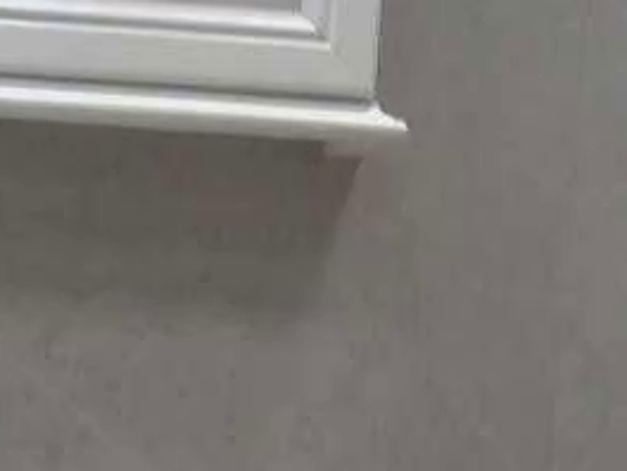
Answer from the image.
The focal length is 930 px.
[request] Depth estimate for the point at (298, 170), please. In cm, please. No need to be exact.
[reply] ~55 cm.
[request] At what distance from the camera does the point at (450, 210) appear, in cm? No need to be exact.
[reply] ~57 cm.
[request] Distance between the point at (488, 398) and the point at (203, 400) please
In cm, please. No need to be exact.
[reply] ~18 cm.
[request] I want the one farther from the camera, the point at (195, 79) or the point at (488, 398).
[reply] The point at (488, 398).
